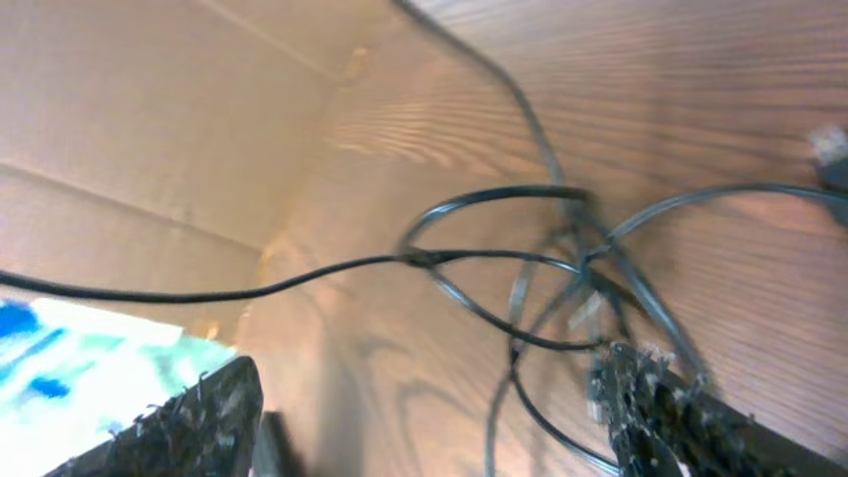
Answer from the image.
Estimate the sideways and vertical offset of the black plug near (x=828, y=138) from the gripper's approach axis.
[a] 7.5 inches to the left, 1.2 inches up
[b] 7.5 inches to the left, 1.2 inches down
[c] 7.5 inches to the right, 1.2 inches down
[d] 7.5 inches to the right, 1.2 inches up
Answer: [d]
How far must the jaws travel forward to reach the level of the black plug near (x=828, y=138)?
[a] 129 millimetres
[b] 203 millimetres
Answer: [a]
